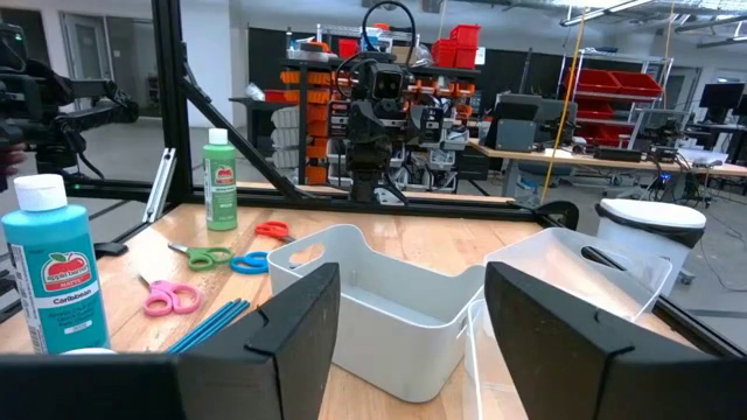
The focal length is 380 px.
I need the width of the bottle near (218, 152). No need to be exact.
4 cm.
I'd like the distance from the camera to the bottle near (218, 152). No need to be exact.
59 cm.
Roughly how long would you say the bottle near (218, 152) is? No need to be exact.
16 cm.
